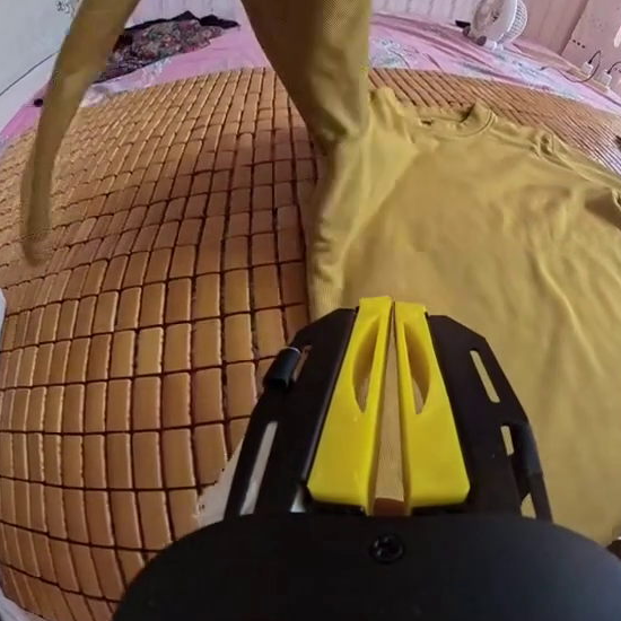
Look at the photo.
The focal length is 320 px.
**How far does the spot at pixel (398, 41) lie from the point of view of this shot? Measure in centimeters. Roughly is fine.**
71 centimeters.

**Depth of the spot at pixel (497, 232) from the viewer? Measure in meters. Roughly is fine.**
0.27 meters.

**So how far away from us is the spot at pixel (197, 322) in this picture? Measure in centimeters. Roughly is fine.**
24 centimeters.

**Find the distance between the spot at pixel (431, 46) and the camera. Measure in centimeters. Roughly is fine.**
69 centimeters.

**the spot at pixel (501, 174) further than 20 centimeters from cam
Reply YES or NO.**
YES.

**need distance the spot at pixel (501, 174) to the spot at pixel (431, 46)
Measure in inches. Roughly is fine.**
28 inches.

